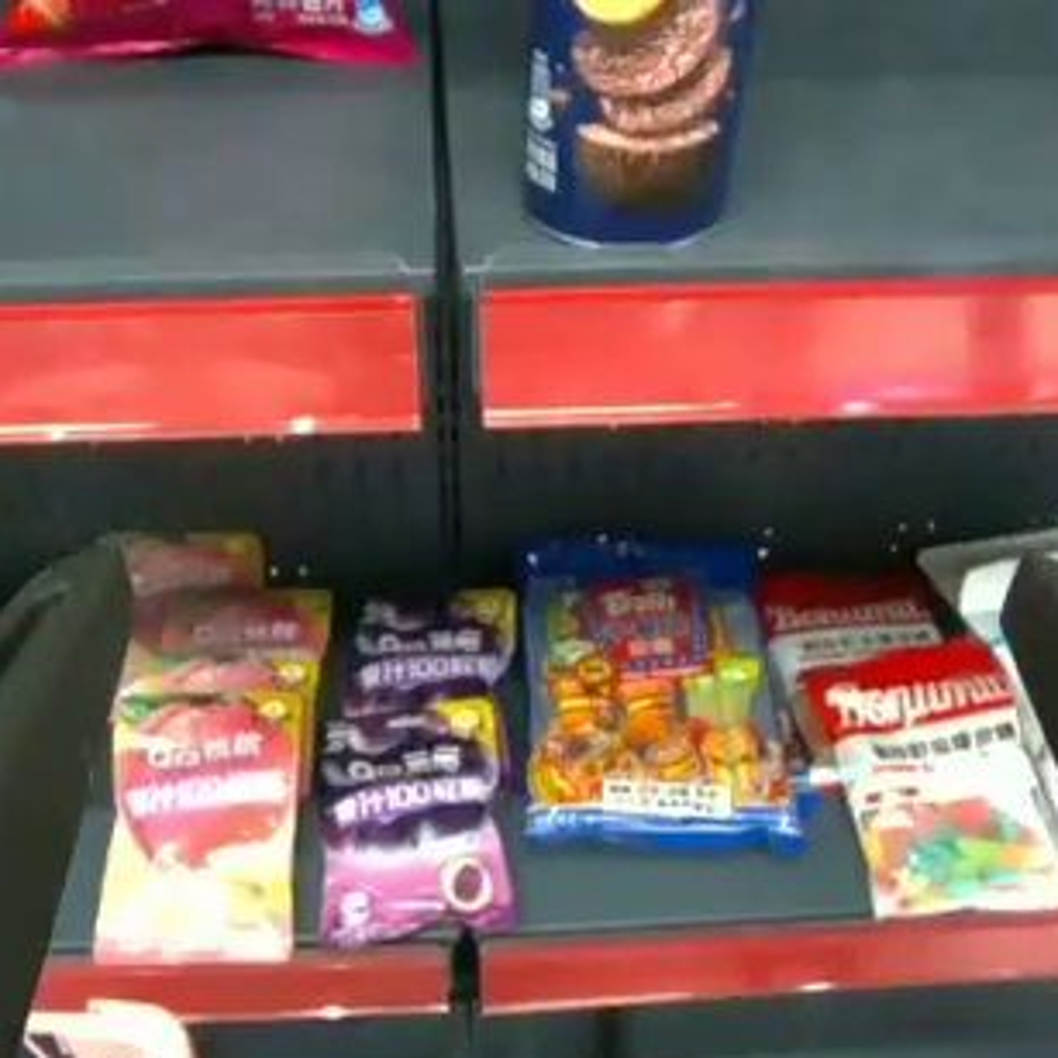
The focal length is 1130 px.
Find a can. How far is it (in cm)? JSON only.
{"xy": [635, 56], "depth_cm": 29.3}
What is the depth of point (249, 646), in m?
0.732
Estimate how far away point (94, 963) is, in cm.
61.5
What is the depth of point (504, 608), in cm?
76.2
